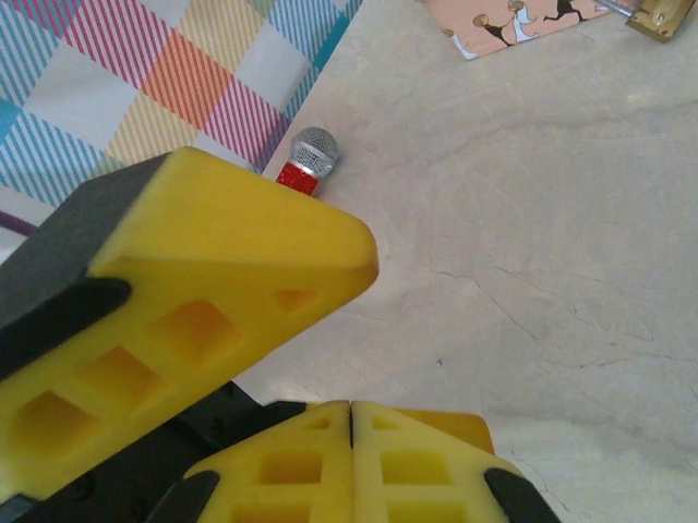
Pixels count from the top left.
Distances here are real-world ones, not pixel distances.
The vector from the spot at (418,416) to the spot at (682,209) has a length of 7.6 inches.
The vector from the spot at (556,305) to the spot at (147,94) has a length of 20.6 inches.
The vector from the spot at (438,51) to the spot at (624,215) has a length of 10.0 inches.
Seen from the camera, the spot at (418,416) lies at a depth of 4.7 inches.
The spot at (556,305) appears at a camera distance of 9.5 inches.
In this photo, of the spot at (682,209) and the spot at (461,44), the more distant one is the spot at (461,44).
